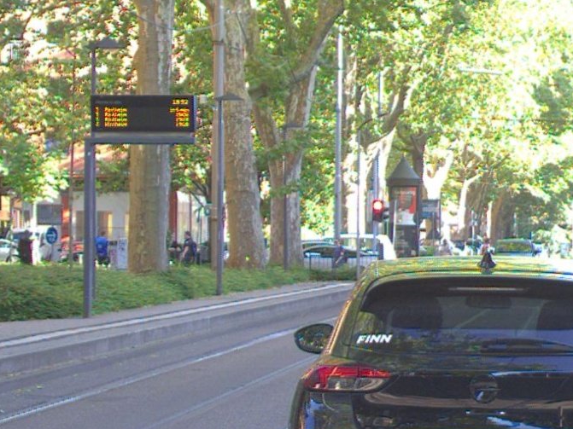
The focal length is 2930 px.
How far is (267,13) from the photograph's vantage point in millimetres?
79784

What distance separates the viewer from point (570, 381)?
461 inches

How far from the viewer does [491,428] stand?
1161cm

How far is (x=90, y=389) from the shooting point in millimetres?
29214

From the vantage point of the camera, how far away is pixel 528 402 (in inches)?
462

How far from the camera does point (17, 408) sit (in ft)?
84.8

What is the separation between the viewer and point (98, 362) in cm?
3225

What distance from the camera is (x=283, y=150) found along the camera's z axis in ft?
262
